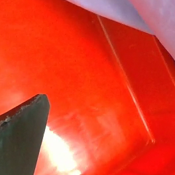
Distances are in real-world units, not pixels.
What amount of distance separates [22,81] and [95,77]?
0.09 metres

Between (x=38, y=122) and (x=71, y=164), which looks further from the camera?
(x=71, y=164)

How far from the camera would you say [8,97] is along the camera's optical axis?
0.903 ft

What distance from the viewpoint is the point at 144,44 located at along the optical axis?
0.29 m

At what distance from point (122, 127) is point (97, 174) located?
64mm

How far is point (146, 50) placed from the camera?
296mm

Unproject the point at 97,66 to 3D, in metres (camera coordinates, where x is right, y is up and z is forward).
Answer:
(0.012, 0.027, 0.326)

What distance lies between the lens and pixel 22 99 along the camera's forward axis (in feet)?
0.92

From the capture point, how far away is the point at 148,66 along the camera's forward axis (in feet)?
1.00

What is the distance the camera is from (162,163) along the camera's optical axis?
292mm

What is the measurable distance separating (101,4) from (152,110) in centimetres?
15.2

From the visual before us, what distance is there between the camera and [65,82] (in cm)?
30.5

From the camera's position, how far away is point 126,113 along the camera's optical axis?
13.18 inches

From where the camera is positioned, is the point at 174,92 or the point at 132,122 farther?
the point at 132,122

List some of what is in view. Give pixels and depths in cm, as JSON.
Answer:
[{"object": "tray floor", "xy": [4, 41], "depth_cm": 28.1}]

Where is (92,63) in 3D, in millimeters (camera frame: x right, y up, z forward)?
(6, 30, 323)

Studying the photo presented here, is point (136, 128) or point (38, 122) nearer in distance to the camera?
point (38, 122)

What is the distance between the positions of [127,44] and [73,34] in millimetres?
67
